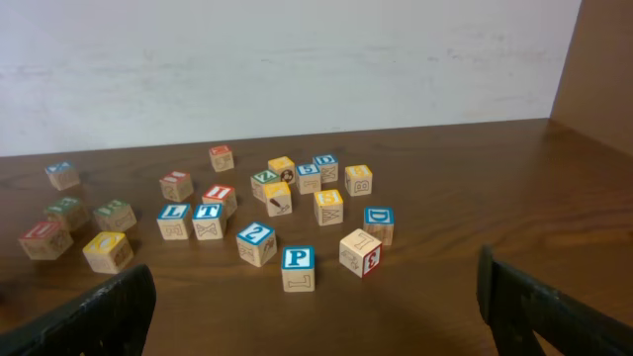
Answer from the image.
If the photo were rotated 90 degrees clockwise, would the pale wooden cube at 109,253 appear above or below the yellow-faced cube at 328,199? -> Above
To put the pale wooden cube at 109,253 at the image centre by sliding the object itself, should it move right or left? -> Right
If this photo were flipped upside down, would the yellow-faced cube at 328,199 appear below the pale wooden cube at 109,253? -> Yes
